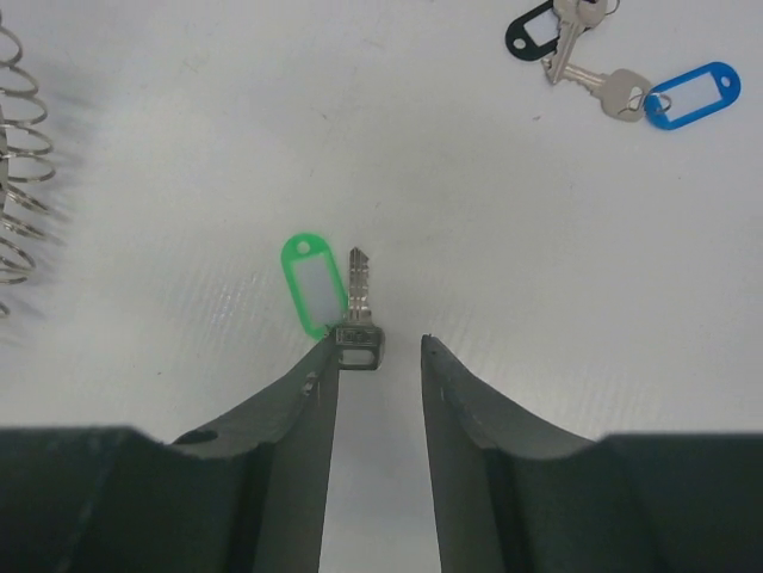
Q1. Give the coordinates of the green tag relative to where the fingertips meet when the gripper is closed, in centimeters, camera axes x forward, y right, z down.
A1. (5.3, -2.6, -1.6)

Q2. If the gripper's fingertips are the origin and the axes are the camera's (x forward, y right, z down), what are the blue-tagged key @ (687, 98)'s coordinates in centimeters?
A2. (6.5, 14.3, -10.8)

